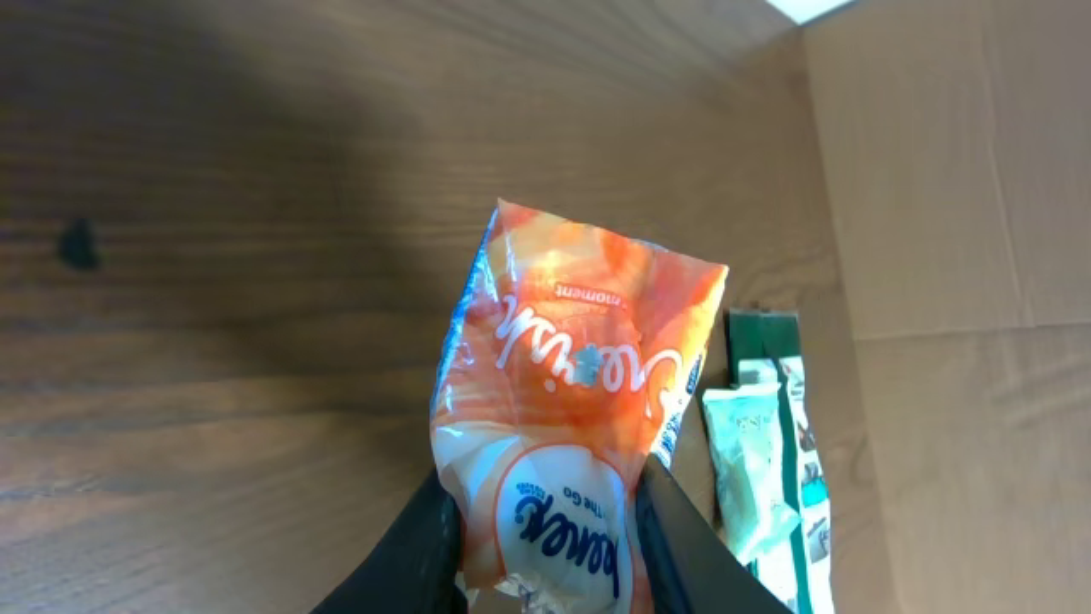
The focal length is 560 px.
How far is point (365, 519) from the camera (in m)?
0.224
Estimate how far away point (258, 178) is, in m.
0.212
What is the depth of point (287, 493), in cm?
20.4
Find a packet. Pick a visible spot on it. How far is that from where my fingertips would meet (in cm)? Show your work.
Where the fingertips would meet: at (539, 508), depth ≈ 9.5 cm
Packet: at (573, 347), depth ≈ 9.1 cm
Ahead = object depth − fingertip depth = 9.1 − 9.5 = -0.4 cm
Right of the fingertips ≈ 0.6 cm
Down from the fingertips ≈ -2.8 cm
Distance = √(ahead² + right² + down²) = √((-0.4)² + 0.6² + (-2.8)²) = 2.9 cm
